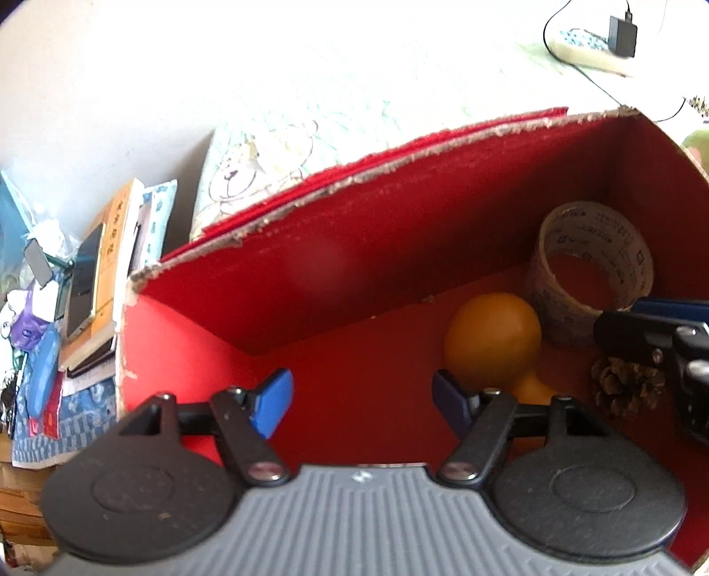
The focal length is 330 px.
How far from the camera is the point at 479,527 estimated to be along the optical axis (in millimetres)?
44

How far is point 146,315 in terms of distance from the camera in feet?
0.456

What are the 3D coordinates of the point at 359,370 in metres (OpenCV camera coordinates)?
(-0.003, 0.052, 0.221)

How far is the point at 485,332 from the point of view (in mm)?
158

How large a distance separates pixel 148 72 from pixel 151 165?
0.184 meters

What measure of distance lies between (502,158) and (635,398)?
0.152 metres

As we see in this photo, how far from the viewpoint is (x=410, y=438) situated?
19.2 cm

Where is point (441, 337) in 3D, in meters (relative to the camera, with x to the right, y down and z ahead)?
(0.052, 0.029, 0.217)

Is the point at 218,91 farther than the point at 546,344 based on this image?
Yes

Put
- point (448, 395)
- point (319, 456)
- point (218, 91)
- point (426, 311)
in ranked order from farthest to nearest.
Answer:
point (218, 91)
point (426, 311)
point (319, 456)
point (448, 395)

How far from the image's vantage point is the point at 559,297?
155mm

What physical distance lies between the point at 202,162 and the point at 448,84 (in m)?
0.427

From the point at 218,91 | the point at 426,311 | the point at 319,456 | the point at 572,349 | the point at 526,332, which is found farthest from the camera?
the point at 218,91

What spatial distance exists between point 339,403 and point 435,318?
8.8cm

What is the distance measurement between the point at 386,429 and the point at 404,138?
28.3cm

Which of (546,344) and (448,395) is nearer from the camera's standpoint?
(448,395)

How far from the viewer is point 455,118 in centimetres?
32.0

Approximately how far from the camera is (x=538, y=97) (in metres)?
0.313

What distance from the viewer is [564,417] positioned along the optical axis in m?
0.076

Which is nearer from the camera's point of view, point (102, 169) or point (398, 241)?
point (398, 241)

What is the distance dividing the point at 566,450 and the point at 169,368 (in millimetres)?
168

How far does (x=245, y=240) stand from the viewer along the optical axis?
0.446 ft

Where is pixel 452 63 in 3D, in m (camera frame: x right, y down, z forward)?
(0.129, -0.338, 0.384)
